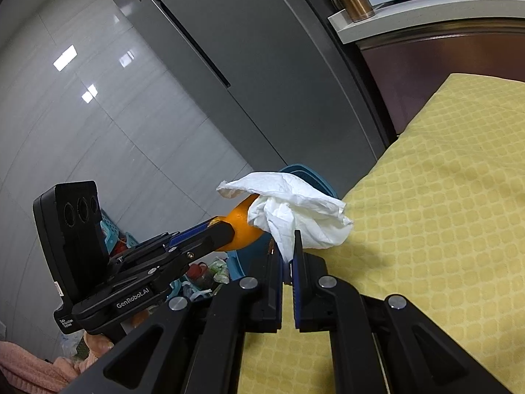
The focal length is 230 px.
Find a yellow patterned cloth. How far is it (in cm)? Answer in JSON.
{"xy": [465, 214], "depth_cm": 12.9}
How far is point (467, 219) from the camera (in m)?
0.125
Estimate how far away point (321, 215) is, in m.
0.125
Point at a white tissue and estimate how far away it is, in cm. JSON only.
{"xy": [287, 204], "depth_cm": 12.3}
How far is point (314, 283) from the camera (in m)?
0.080
